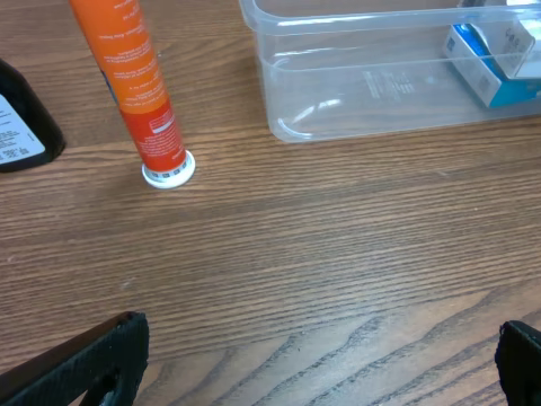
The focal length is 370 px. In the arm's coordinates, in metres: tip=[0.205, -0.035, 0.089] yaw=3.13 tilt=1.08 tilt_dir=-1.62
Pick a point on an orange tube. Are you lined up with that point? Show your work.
Orange tube: pixel (111, 18)
Where the gripper would land if lowered straight down: (305, 393)
Error right in the image: about -0.090 m
Error up in the image: about 0.127 m
Image right, in the arm's axes = (cos(yaw), sin(yaw)) = (cos(3.13), sin(3.13)) = (-1.000, 0.012)
Image up, in the arm's axes = (-sin(yaw), cos(yaw)) = (-0.012, -1.000)
Move = error right * image right + error up * image up = -0.090 * (-1.000, 0.012) + 0.127 * (-0.012, -1.000) = (0.088, -0.128) m
Goal = tip + move = (0.205, -0.035) + (0.088, -0.128) = (0.293, -0.163) m
Distance to move = sqrt(0.088^2 + (-0.128)^2) = 0.155 m
Lined up (within 0.02 m)? 0.155 >= 0.02, so no
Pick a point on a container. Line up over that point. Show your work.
Container: pixel (361, 77)
Where the gripper would land if lowered straight down: (305, 393)
Error right in the image: about 0.028 m
Error up in the image: about 0.170 m
Image right, in the arm's axes = (cos(yaw), sin(yaw)) = (cos(3.13), sin(3.13)) = (-1.000, 0.012)
Image up, in the arm's axes = (-sin(yaw), cos(yaw)) = (-0.012, -1.000)
Move = error right * image right + error up * image up = 0.028 * (-1.000, 0.012) + 0.170 * (-0.012, -1.000) = (-0.030, -0.170) m
Goal = tip + move = (0.205, -0.035) + (-0.030, -0.170) = (0.175, -0.205) m
Distance to move = sqrt((-0.030)^2 + (-0.170)^2) = 0.173 m
Lined up before the move (within 0.02 m)? 0.173 >= 0.02, so no
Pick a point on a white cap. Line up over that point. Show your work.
White cap: pixel (160, 179)
Where the gripper would land if lowered straight down: (305, 393)
Error right in the image: about -0.097 m
Error up in the image: about 0.122 m
Image right, in the arm's axes = (cos(yaw), sin(yaw)) = (cos(3.13), sin(3.13)) = (-1.000, 0.012)
Image up, in the arm's axes = (-sin(yaw), cos(yaw)) = (-0.012, -1.000)
Move = error right * image right + error up * image up = -0.097 * (-1.000, 0.012) + 0.122 * (-0.012, -1.000) = (0.096, -0.123) m
Goal = tip + move = (0.205, -0.035) + (0.096, -0.123) = (0.301, -0.158) m
Distance to move = sqrt(0.096^2 + (-0.123)^2) = 0.156 m
Lined up before the move (within 0.02 m)? 0.156 >= 0.02, so no
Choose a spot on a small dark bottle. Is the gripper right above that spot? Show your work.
Small dark bottle: pixel (10, 134)
Where the gripper would land if lowered straight down: (305, 393)
Error right in the image: about -0.187 m
Error up in the image: about 0.136 m
Image right, in the arm's axes = (cos(yaw), sin(yaw)) = (cos(3.13), sin(3.13)) = (-1.000, 0.012)
Image up, in the arm's axes = (-sin(yaw), cos(yaw)) = (-0.012, -1.000)
Move = error right * image right + error up * image up = -0.187 * (-1.000, 0.012) + 0.136 * (-0.012, -1.000) = (0.185, -0.138) m
Goal = tip + move = (0.205, -0.035) + (0.185, -0.138) = (0.390, -0.173) m
Distance to move = sqrt(0.185^2 + (-0.138)^2) = 0.231 m
Lined up (within 0.02 m)? 0.231 >= 0.02, so no
